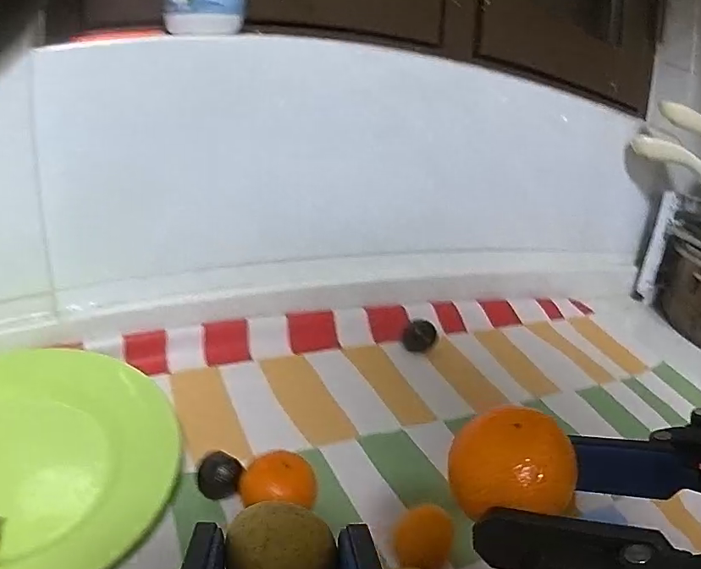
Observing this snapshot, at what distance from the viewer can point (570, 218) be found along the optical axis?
582mm

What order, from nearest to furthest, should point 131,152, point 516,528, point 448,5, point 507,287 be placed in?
point 516,528, point 131,152, point 448,5, point 507,287

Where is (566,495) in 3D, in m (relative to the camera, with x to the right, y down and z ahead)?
(0.066, 0.058, 0.136)

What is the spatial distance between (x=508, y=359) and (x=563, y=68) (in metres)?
0.382

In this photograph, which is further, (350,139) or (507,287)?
(507,287)

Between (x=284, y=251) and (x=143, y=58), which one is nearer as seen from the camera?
(x=143, y=58)

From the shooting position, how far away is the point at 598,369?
46.5cm

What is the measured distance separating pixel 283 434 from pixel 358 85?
0.906 feet

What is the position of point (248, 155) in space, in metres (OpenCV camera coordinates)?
(-0.074, -0.101, 0.385)

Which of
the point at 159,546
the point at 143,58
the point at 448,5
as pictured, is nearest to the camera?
the point at 159,546

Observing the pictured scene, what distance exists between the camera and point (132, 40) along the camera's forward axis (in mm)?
310

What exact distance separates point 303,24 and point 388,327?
285mm

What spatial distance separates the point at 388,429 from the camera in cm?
34.0

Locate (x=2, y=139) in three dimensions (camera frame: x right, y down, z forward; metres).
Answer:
(-0.227, -0.114, 0.290)

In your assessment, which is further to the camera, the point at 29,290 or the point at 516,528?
the point at 29,290

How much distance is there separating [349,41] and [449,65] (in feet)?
0.304

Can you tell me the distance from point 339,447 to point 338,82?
27.6 cm

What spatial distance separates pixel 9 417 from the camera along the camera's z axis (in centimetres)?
28.3

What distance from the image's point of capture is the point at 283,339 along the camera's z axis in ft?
1.383

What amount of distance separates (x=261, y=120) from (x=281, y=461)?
0.826ft

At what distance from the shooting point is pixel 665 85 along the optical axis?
0.642 metres

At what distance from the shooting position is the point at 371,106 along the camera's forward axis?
1.359ft

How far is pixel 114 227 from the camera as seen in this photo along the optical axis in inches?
14.01
